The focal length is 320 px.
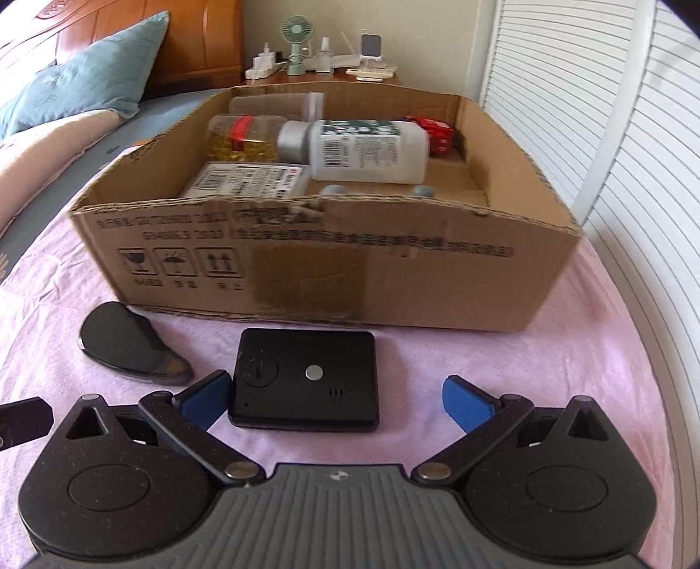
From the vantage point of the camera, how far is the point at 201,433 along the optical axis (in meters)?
0.069

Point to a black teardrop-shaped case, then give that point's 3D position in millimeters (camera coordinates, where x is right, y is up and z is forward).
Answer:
(127, 346), at (-115, -25, 149)

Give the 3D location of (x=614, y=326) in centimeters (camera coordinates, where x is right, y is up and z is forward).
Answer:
(20.1, -1.9, 17.4)

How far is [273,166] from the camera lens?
229 mm

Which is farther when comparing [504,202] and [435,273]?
[504,202]

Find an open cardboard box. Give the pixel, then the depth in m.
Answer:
[315,267], 0.141 m

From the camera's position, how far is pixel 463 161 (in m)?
0.285

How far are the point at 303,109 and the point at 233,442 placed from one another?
27.9 centimetres

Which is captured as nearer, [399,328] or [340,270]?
[340,270]

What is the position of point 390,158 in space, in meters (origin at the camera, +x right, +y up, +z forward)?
(0.036, 0.100, 0.213)

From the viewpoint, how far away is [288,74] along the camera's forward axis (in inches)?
33.30

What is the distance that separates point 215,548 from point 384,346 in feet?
0.459

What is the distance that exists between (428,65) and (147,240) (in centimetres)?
123.2

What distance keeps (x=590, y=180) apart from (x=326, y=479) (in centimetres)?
62.2

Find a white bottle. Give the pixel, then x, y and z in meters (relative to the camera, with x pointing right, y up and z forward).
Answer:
[368, 151], at (0.020, 0.104, 0.211)

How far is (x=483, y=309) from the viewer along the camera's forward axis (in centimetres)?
15.4

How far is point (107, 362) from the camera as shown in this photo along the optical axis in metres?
0.143

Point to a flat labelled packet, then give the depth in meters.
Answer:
[247,180], 0.219 meters

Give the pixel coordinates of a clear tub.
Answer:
[276, 105]

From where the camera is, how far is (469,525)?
0.134 ft

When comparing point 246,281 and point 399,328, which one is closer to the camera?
point 246,281

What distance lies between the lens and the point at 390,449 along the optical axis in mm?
134
